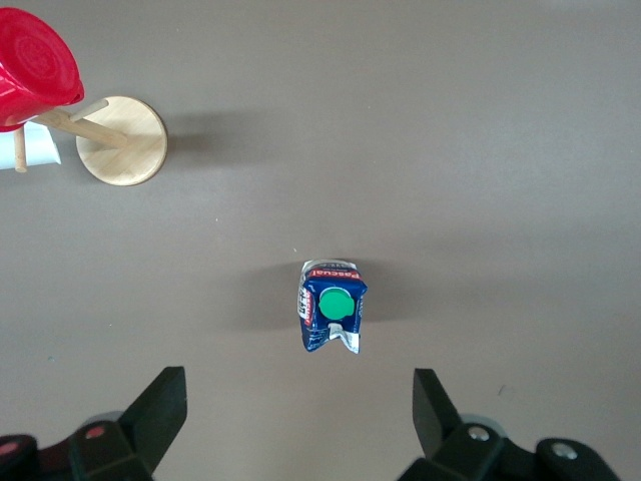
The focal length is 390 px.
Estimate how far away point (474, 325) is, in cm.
60.0
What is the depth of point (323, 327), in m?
0.400
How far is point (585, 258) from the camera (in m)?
0.594
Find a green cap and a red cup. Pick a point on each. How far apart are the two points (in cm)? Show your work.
Green cap: pixel (337, 303), depth: about 39.5 cm
Red cup: pixel (38, 67), depth: about 28.2 cm
Difference across the image: about 29.2 cm
Depth difference = 39.5 - 28.2 = 11.3 cm
Total distance = sqrt(difference across the image^2 + depth difference^2) = sqrt(29.2^2 + 11.3^2) = 31.3 cm
